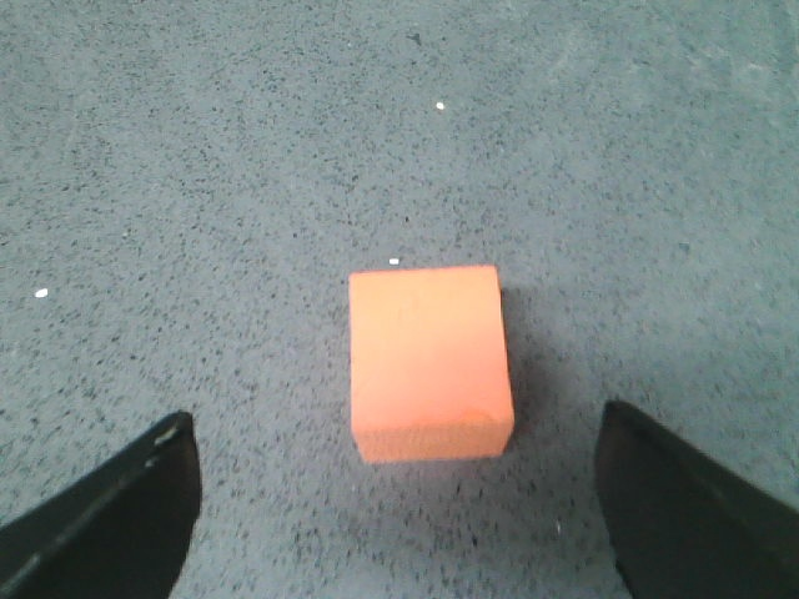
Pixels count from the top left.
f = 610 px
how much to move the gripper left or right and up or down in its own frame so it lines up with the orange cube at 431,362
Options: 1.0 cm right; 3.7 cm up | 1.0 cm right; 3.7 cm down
1.0 cm right; 3.7 cm down
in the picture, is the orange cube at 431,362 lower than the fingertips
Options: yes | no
no
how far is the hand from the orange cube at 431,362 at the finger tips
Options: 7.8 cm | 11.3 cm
11.3 cm
